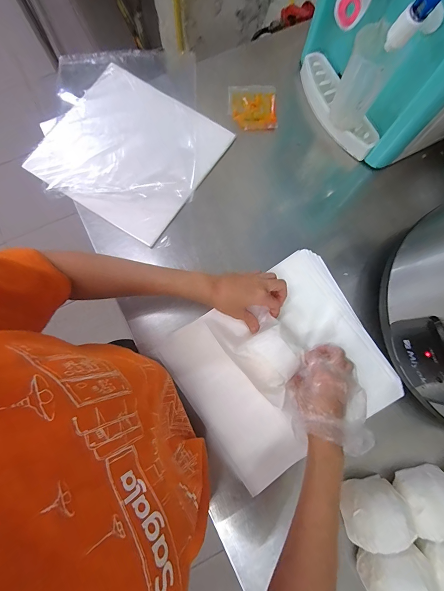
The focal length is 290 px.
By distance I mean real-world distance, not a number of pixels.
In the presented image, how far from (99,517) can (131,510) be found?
0.03 meters

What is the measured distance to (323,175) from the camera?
60.5cm

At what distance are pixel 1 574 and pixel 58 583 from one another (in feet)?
0.10

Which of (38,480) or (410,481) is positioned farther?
(410,481)

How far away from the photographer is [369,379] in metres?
0.44

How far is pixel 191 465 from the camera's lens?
0.32m

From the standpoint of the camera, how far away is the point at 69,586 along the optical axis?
14.8cm

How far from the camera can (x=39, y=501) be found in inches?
6.32

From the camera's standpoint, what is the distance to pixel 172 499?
23.4 cm

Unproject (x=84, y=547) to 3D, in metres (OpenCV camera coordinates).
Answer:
(-0.078, 0.144, 0.163)

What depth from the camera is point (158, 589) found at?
0.18 metres

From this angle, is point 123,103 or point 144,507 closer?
point 144,507

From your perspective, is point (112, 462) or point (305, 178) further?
point (305, 178)

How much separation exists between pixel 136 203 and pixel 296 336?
1.110 ft

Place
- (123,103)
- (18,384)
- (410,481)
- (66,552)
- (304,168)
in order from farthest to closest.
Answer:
1. (304,168)
2. (123,103)
3. (410,481)
4. (18,384)
5. (66,552)

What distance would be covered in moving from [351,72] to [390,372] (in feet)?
1.47

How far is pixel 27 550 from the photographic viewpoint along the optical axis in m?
0.14

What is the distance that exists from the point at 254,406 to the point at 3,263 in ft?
1.18

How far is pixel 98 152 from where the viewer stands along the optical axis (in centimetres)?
49.5

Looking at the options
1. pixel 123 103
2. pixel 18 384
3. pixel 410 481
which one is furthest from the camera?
pixel 123 103

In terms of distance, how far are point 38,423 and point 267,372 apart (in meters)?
0.28

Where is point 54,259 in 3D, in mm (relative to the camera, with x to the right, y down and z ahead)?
(-196, -42, 335)

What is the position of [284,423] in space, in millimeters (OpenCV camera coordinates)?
(90, 187, 417)
